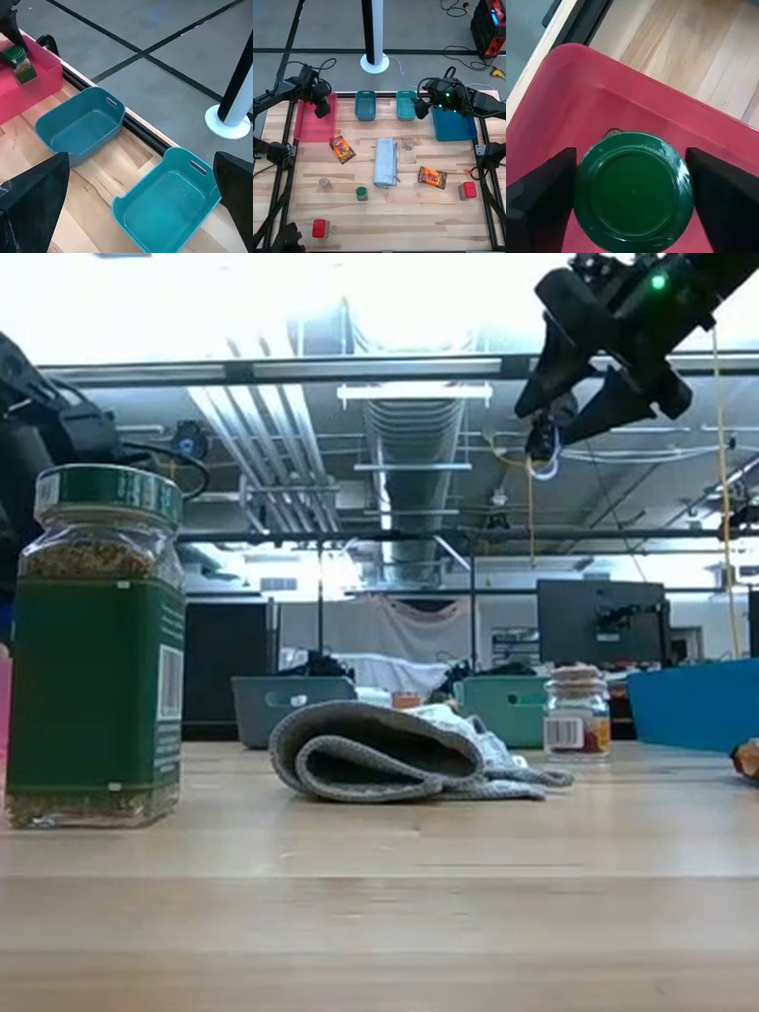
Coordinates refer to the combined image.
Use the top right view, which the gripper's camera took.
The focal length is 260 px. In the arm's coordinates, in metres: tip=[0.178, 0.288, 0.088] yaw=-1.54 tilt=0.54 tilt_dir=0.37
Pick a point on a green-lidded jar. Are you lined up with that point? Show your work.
Green-lidded jar: pixel (632, 190)
Spot straight below the gripper: (632, 157)
Offset right in the image ≈ 0.002 m
Offset up in the image ≈ -0.011 m
Image right, in the arm's axes = (cos(yaw), sin(yaw)) = (cos(-1.54), sin(-1.54)) = (0.031, -1.000)
Image up, in the arm's axes = (-sin(yaw), cos(yaw)) = (1.000, 0.031)
Move = offset right × image right + offset up × image up = 0.002 × (0.031, -1.000) + (-0.011) × (1.000, 0.031) = (-0.011, -0.002) m
Goal = tip + move = (0.178, 0.288) + (-0.011, -0.002) = (0.167, 0.286) m
Length of the move = √((-0.011)² + (-0.002)²) = 0.011 m
Lined up (within 0.02 m)? 0.011 < 0.02, so yes
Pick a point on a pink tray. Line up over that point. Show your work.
Pink tray: pixel (614, 103)
Spot straight below the gripper: (632, 157)
Offset right in the image ≈ -0.024 m
Offset up in the image ≈ 0.042 m
Image right, in the arm's axes = (cos(yaw), sin(yaw)) = (cos(-1.54), sin(-1.54)) = (0.031, -1.000)
Image up, in the arm's axes = (-sin(yaw), cos(yaw)) = (1.000, 0.031)
Move = offset right × image right + offset up × image up = -0.024 × (0.031, -1.000) + 0.042 × (1.000, 0.031) = (0.041, 0.025) m
Goal = tip + move = (0.178, 0.288) + (0.041, 0.025) = (0.219, 0.313) m
Length of the move = √(0.041² + 0.025²) = 0.048 m
Lined up before moving (within 0.02 m)? 0.048 ≥ 0.02, so no
